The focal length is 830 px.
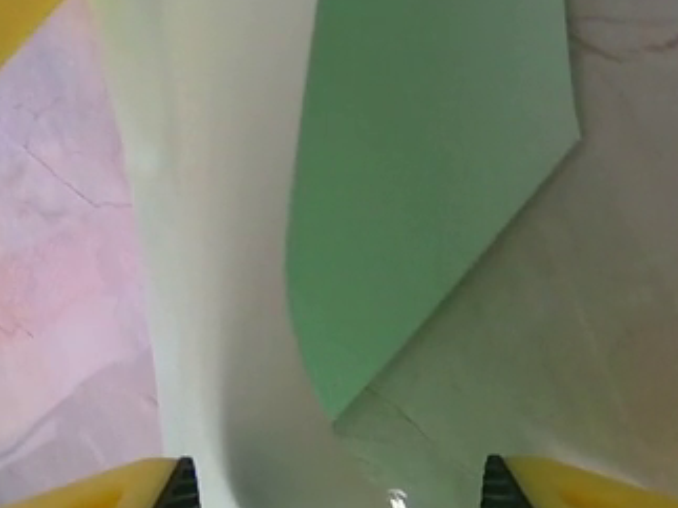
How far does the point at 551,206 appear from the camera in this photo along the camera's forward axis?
0.089 meters

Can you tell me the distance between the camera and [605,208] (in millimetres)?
84

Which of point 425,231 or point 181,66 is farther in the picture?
point 181,66

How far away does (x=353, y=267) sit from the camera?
0.114 m

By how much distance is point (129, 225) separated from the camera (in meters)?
0.167

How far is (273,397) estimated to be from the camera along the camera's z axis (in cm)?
14.4

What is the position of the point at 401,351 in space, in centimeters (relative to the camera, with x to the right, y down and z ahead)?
(0.9, 1.4, 11.9)

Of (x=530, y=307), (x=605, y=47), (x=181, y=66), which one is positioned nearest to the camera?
(x=605, y=47)

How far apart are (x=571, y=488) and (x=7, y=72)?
6.02 inches

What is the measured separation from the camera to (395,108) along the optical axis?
9.6 centimetres

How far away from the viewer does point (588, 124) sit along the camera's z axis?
0.266 feet

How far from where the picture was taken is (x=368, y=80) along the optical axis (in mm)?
97

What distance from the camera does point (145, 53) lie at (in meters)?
0.132

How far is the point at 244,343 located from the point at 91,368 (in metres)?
0.091

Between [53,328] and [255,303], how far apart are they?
11.5cm

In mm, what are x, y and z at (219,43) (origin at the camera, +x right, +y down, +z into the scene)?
(-17, -30, 115)

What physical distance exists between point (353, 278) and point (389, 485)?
0.039m

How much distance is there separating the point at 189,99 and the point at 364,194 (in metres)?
0.037

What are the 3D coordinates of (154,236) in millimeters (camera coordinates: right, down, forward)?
(-35, -4, 157)

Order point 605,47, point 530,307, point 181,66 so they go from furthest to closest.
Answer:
point 181,66 > point 530,307 > point 605,47

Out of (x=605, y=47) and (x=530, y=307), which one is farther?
(x=530, y=307)
